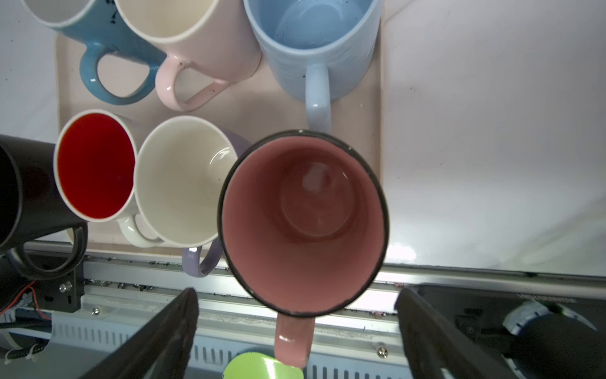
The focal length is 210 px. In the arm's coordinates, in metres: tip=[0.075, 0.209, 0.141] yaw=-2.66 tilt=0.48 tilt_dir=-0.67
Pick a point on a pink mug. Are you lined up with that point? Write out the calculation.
Pink mug: pixel (304, 219)
Spot straight below the gripper: (317, 229)
Gap right in the picture: about -0.013 m
Gap up in the picture: about 0.009 m
Picture right, in the arm's axes = (cos(yaw), sin(yaw)) = (cos(-2.66), sin(-2.66)) = (-0.886, -0.463)
Picture up, in the arm's axes = (-sin(yaw), cos(yaw)) = (0.463, -0.886)
Move = gap right * picture right + gap up * picture up = -0.013 * (-0.886, -0.463) + 0.009 * (0.463, -0.886) = (0.016, -0.002) m
Target = tip + move = (0.075, 0.209) + (0.016, -0.002) = (0.091, 0.207) m
Length of the move = sqrt(0.016^2 + (-0.002)^2) = 0.016 m
Lined up (within 0.02 m)? 0.016 < 0.02, so yes
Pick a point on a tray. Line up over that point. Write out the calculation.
Tray: pixel (253, 108)
Spot straight below the gripper: (317, 229)
Gap right in the picture: about -0.069 m
Gap up in the picture: about 0.118 m
Picture right, in the arm's axes = (cos(yaw), sin(yaw)) = (cos(-2.66), sin(-2.66)) = (-0.886, -0.463)
Picture up, in the arm's axes = (-sin(yaw), cos(yaw)) = (0.463, -0.886)
Move = gap right * picture right + gap up * picture up = -0.069 * (-0.886, -0.463) + 0.118 * (0.463, -0.886) = (0.116, -0.073) m
Target = tip + move = (0.075, 0.209) + (0.116, -0.073) = (0.191, 0.136) m
Length of the move = sqrt(0.116^2 + (-0.073)^2) = 0.137 m
Lined up before the move (within 0.02 m)? 0.137 >= 0.02, so no
